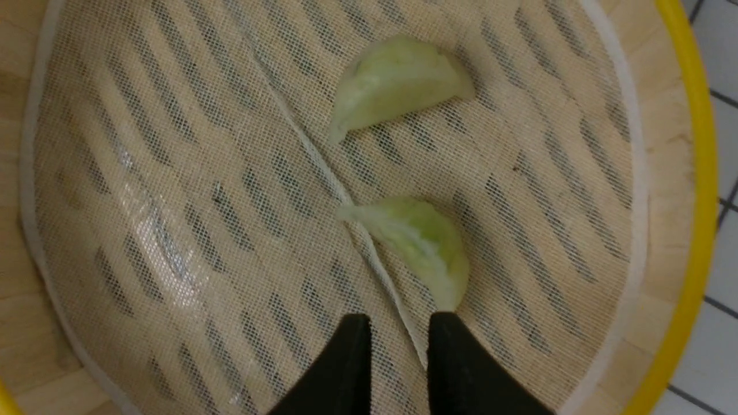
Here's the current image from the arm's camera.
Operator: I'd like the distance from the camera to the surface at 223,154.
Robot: It's roughly 8.3 inches from the lens.
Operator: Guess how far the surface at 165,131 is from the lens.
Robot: It's 8.3 inches away.
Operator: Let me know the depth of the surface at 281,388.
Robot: 8.0 inches, roughly.
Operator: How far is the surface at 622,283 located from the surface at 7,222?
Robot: roughly 9.0 inches
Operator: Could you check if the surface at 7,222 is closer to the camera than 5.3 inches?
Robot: nope
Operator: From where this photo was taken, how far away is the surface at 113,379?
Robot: Close to 8.2 inches.
